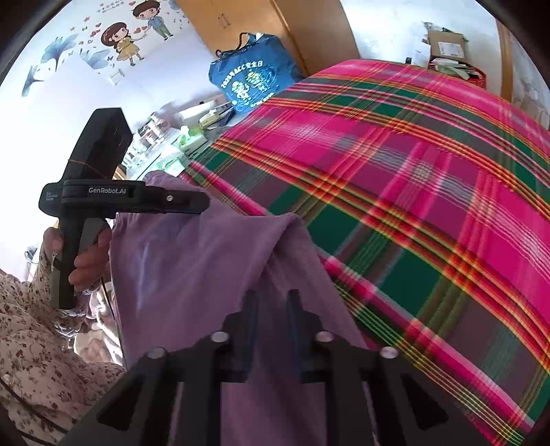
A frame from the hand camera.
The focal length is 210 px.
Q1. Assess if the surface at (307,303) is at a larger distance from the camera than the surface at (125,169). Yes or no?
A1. No.

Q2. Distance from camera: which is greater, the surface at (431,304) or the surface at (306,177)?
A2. I think the surface at (306,177).

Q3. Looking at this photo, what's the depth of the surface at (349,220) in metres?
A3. I'd estimate 0.163 m.

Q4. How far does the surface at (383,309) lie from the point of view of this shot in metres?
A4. Somewhere near 0.120 m.

